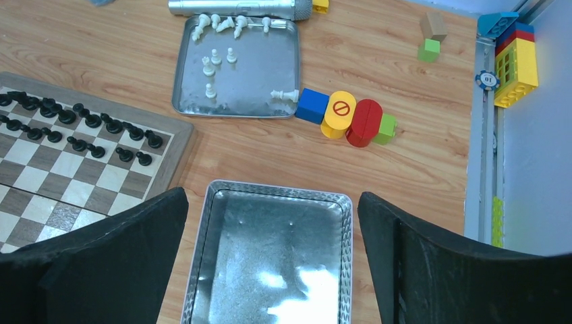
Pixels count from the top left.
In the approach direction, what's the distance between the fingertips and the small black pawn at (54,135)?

0.176 m

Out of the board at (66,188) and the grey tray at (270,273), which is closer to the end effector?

The grey tray

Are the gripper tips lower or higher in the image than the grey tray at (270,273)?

Higher

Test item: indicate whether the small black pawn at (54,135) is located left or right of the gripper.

Left

